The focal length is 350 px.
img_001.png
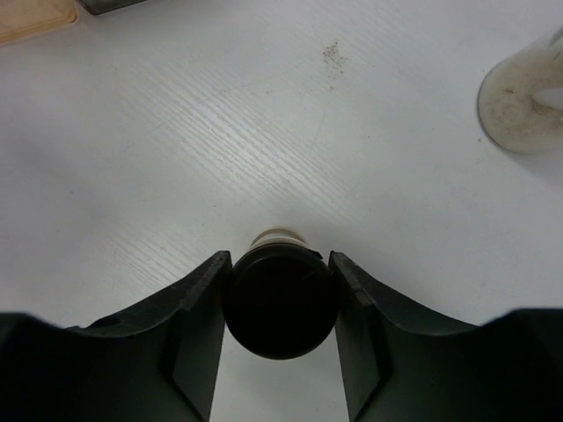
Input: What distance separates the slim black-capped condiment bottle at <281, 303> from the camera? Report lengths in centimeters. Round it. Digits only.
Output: 11
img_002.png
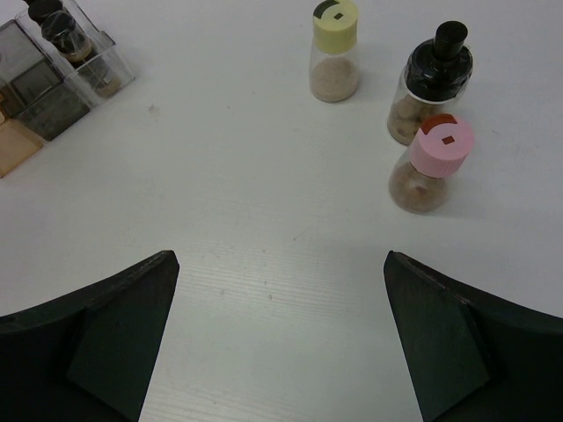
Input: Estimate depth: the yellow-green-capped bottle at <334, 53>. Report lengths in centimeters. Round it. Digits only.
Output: 37
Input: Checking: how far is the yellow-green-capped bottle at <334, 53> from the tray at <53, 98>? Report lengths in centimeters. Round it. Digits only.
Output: 35
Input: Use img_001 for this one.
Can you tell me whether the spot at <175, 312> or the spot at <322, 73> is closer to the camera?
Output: spot at <175, 312>
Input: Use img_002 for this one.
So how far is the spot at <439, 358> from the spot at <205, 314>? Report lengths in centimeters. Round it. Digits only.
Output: 30
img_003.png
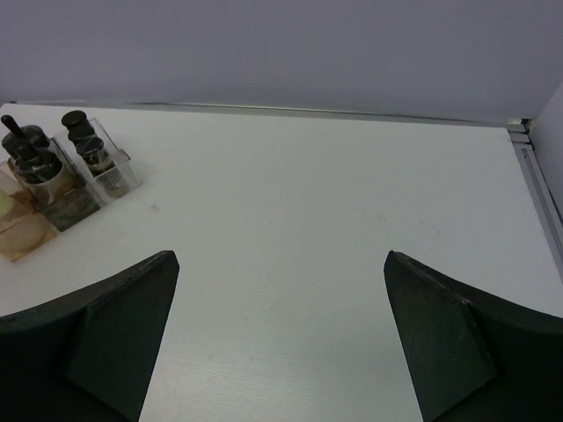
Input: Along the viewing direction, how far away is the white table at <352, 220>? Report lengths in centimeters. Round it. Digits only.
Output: 54
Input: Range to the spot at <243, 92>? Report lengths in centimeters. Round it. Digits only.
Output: 73
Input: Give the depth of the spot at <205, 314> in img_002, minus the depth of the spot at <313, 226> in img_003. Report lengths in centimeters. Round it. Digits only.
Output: -17
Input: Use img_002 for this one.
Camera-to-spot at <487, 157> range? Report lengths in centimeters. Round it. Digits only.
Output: 39
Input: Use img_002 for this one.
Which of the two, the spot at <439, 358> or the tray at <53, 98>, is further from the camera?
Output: tray at <53, 98>
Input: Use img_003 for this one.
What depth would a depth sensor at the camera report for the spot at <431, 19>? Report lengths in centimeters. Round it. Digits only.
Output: 55
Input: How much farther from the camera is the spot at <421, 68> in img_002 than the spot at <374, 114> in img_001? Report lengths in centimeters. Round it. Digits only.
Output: 10
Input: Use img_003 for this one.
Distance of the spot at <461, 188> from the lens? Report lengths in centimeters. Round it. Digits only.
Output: 57
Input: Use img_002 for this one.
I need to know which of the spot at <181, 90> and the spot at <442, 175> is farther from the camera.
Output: spot at <181, 90>
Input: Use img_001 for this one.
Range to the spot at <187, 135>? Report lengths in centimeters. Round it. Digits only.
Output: 22
